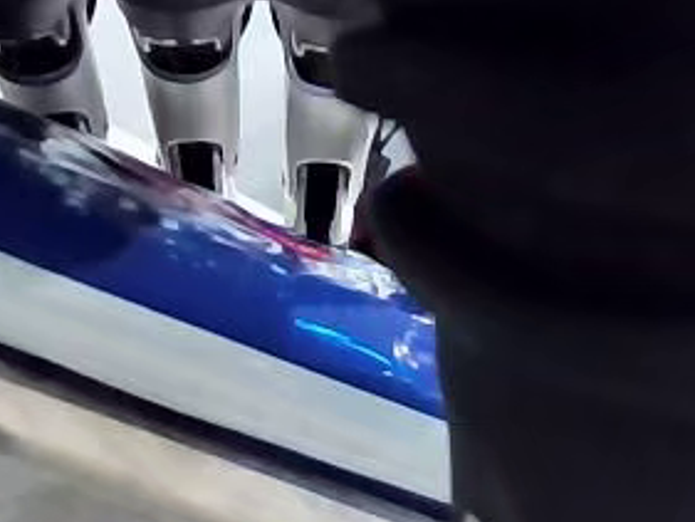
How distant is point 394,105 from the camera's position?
6.0 centimetres

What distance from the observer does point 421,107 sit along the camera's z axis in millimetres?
58

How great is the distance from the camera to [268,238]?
107 millimetres

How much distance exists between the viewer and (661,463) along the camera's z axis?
0.064m

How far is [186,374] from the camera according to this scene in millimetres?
94

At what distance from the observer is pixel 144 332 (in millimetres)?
92

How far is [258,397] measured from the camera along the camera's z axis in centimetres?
9.7

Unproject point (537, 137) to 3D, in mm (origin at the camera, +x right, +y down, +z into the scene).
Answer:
(13, -8, 55)

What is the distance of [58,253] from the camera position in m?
0.088

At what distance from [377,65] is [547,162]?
0.015 meters

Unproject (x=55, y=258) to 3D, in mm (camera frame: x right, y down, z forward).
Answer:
(-35, 0, 88)

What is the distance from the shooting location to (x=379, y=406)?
0.100 meters

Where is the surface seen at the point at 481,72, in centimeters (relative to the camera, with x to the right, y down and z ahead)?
(0.9, -1.3, 5.5)

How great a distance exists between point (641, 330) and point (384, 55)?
2.9cm

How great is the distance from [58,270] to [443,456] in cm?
5.6
